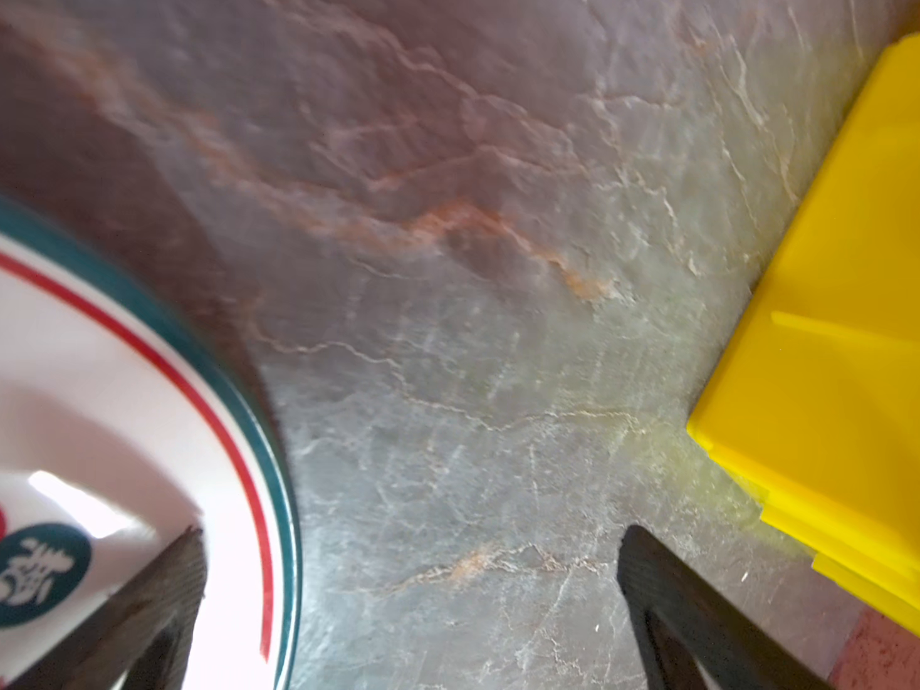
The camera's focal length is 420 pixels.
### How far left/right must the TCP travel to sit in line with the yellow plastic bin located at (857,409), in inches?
right: 6.5

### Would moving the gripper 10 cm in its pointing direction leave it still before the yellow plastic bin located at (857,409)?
no

